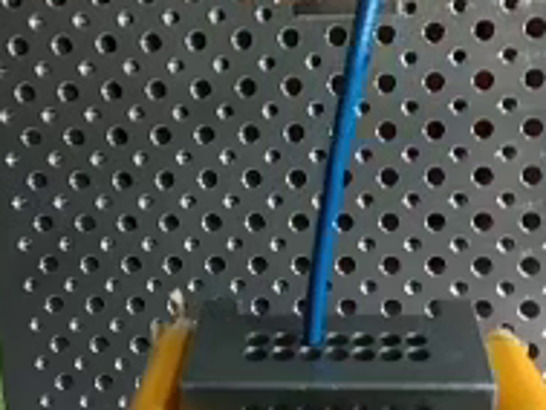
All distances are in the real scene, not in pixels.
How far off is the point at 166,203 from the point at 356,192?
87mm

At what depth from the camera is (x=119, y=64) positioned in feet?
1.25

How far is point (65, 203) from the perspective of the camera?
16.06 inches

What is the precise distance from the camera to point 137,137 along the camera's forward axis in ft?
1.28

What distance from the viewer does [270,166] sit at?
38.1 centimetres

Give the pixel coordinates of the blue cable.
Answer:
[353, 108]

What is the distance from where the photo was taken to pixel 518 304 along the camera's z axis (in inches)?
14.72

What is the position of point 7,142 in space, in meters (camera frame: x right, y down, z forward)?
(-0.120, -0.028, 0.403)

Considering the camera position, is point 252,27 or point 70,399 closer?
point 252,27

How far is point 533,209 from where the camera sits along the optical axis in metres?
0.36

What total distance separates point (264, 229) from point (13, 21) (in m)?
0.14

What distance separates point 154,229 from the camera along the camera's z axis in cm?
39.9

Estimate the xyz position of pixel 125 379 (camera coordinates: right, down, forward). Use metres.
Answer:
(-0.071, 0.084, 0.422)

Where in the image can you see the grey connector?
(345,397)

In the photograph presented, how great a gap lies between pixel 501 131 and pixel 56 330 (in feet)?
0.75

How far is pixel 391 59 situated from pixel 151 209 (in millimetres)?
127

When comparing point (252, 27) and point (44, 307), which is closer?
point (252, 27)

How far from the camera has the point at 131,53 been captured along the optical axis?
380 mm

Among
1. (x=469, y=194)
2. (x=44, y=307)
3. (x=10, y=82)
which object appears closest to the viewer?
(x=469, y=194)
